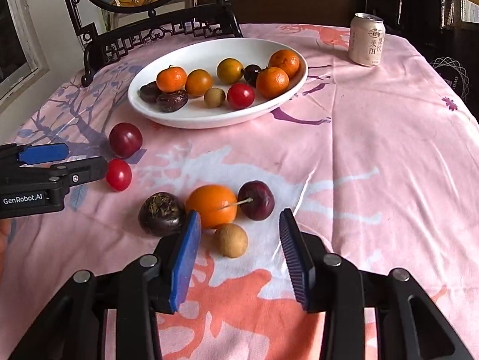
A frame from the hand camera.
Q: open gripper how much for the orange fruit @ x=207, y=200? Give it in meters. Tell me briefly.
A: Roughly 0.040 metres.
Q: I need to know which of the drink can @ x=367, y=32 and the orange fruit @ x=207, y=200 is farther from the camera. Tell me briefly.
A: I think the drink can.
Q: Q: distance between the drink can @ x=367, y=32 and the orange fruit @ x=207, y=200? Give it in meters. Tell me briefly.
A: Close to 0.371 metres.
